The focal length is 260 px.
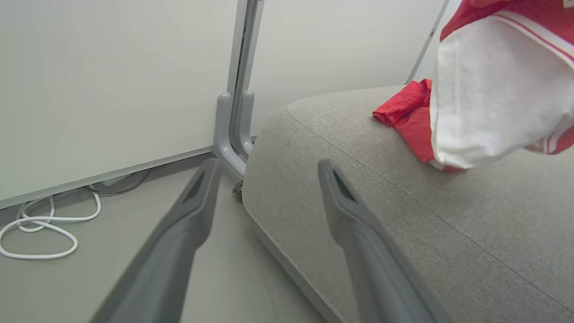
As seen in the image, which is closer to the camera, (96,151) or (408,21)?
(96,151)

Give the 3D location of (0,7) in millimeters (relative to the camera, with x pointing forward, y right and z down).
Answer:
(315, -397, -214)

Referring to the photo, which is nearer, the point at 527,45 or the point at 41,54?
the point at 527,45

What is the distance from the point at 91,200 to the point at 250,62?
50.6 cm

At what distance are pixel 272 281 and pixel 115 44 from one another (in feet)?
1.782

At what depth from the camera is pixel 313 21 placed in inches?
28.45

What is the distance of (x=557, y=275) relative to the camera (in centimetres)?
23.8

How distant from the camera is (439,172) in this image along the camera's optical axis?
0.318m

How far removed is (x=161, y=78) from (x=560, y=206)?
26.39 inches

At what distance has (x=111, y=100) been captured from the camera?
48.9 centimetres

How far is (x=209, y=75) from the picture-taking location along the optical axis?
0.607 meters

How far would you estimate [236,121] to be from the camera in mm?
747

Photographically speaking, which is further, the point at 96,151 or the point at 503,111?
the point at 96,151

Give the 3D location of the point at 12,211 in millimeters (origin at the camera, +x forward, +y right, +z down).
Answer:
(510, -576, 107)

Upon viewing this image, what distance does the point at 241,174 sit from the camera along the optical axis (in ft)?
2.266

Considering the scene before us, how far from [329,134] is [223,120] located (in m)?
0.411

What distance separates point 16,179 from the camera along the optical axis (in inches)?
17.64

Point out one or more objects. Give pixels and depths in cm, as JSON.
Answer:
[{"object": "plain garment", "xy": [406, 116], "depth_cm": 38.4}]
